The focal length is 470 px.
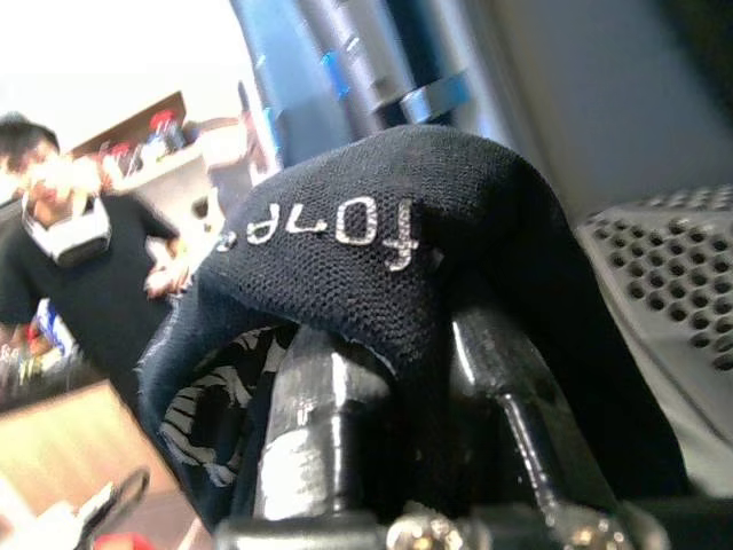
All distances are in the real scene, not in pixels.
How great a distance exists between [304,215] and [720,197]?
0.199 m

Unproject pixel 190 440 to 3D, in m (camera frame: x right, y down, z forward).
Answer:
(-0.041, 0.040, 0.108)

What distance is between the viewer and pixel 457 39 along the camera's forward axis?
21.1 cm

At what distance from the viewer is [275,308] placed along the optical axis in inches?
2.49

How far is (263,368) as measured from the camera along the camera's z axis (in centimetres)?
9.1

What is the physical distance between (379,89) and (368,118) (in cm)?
2.0

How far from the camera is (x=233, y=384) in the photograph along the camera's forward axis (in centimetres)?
9.9

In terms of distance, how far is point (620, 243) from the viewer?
0.199 meters

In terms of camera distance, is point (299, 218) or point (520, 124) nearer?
point (299, 218)

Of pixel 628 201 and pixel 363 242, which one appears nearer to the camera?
pixel 363 242

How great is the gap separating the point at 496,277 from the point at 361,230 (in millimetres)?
29

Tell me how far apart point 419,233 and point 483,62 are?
0.583ft

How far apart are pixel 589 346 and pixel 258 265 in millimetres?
67

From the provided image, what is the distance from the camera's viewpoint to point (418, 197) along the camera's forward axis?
0.066 meters

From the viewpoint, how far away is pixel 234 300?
0.070 m

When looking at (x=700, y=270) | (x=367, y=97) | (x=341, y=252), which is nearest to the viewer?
(x=341, y=252)

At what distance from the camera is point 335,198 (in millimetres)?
69

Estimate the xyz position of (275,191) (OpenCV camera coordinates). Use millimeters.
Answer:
(-15, -13, 77)

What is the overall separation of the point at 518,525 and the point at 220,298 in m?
0.052

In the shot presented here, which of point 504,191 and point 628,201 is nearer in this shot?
point 504,191

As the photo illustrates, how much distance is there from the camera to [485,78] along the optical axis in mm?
212

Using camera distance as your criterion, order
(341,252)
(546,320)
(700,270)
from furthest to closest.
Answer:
(700,270) → (546,320) → (341,252)

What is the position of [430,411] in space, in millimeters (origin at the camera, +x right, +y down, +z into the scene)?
(8, 18, 58)
